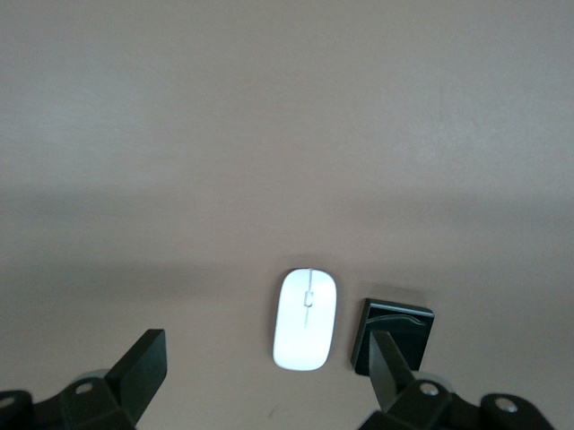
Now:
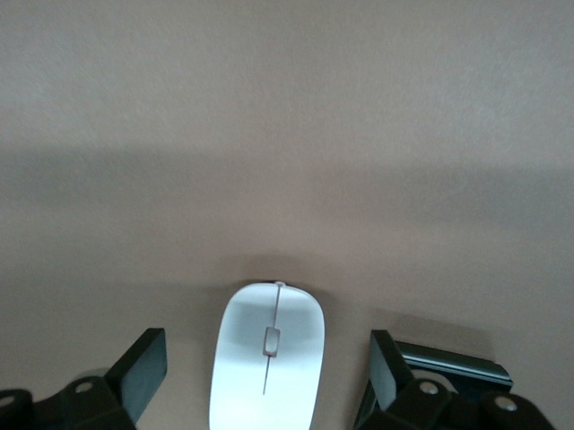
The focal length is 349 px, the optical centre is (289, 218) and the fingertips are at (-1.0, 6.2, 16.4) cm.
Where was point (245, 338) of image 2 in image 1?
[294, 298]
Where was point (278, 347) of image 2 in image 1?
[313, 301]
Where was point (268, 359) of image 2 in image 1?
[307, 308]
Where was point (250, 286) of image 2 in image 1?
[294, 271]
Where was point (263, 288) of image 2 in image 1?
[302, 271]
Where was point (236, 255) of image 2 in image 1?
[285, 256]
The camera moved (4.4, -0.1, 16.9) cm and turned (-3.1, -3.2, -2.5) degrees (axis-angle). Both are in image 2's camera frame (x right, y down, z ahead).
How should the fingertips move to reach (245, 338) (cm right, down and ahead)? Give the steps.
Match in image 1: (294, 298)
Lens distortion: small
Corrected for the turn = (294, 298) rotated by (3.1, 3.2, 2.5) degrees = (310, 279)
Shift in x = 310 - 245 = 65 px
Pixels from centre = 310 - 289 = 21 px
Depth = (focal length * move right - pixels from centre * move ahead) / shift = (349 * 4.4 - 21 * 16.9) / 65 = (1535.6 - 354.9) / 65 = 1180.7 / 65 = 18.2 cm
Right of the camera = (x - centre x) * depth / focal length = (245 - 289) * 18.2 / 349 = -2.3 cm
Down from the camera = (y - centre y) * depth / focal length = (338 - 218) * 18.2 / 349 = 6.3 cm
From the fingertips = (right, down, depth) - fingertips = (-2.3, 6.3, 18.2) - (-1.0, 6.2, 16.4) = (-1.3, 0.1, 1.8) cm
Would the fingertips close on that exact spot? no
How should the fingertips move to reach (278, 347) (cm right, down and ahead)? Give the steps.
Match in image 1: (313, 301)
Lens distortion: small
Corrected for the turn = (313, 301) rotated by (3.1, 3.2, 2.5) degrees = (329, 283)
Shift in y = 283 - 347 = -64 px
Pixels from centre = 283 - 218 = 65 px
Depth = (focal length * move down - pixels from centre * move ahead) / shift = (349 * (-0.1) - 65 * 16.9) / (-64) = (-34.9 - 1098.5) / (-64) = -1133.4 / (-64) = 17.7 cm
Right of the camera = (x - centre x) * depth / focal length = (278 - 289) * 17.7 / 349 = -0.6 cm
Down from the camera = (y - centre y) * depth / focal length = (347 - 218) * 17.7 / 349 = 6.5 cm
From the fingertips = (right, down, depth) - fingertips = (-0.6, 6.5, 17.7) - (-1.0, 6.2, 16.4) = (0.4, 0.3, 1.3) cm
Would the fingertips close on that exact spot? maybe
